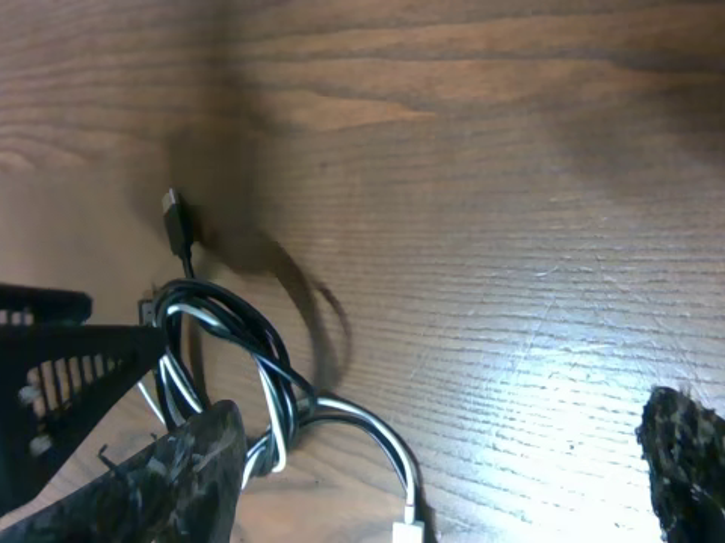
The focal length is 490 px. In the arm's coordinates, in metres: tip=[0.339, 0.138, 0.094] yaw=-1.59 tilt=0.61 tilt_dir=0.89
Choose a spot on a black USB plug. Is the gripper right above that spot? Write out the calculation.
Black USB plug: pixel (178, 225)
Where the gripper would land: (564, 345)
Error right in the image ~ -0.218 m
Error up in the image ~ 0.046 m
Image right, in the arm's axes = (cos(yaw), sin(yaw)) = (cos(-1.59), sin(-1.59)) = (-0.019, -1.000)
Image up, in the arm's axes = (-sin(yaw), cos(yaw)) = (1.000, -0.019)
Move = error right * image right + error up * image up = -0.218 * (-0.019, -1.000) + 0.046 * (1.000, -0.019) = (0.050, 0.217) m
New position = tip + move = (0.339, 0.138) + (0.050, 0.217) = (0.389, 0.355) m
Distance to move = sqrt(0.050**2 + 0.217**2) = 0.223 m
Lined up (within 0.02 m)? 0.223 >= 0.02, so no
